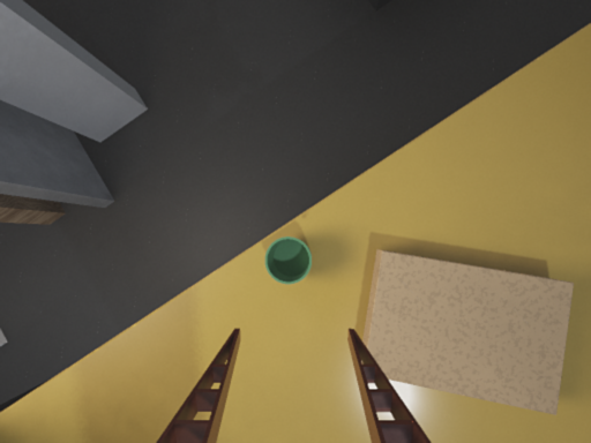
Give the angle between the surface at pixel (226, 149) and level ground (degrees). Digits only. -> 0
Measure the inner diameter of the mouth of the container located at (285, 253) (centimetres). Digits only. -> 3.7
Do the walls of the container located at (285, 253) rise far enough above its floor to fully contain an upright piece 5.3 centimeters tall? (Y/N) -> N
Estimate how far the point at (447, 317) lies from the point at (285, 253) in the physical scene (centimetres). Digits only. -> 14.9
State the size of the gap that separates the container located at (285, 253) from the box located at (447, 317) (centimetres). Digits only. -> 5.8
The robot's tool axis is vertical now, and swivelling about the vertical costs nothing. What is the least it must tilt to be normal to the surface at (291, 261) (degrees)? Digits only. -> 0
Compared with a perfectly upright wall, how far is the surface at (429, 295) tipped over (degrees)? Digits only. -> 90
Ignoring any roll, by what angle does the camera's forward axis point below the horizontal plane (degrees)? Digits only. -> 84
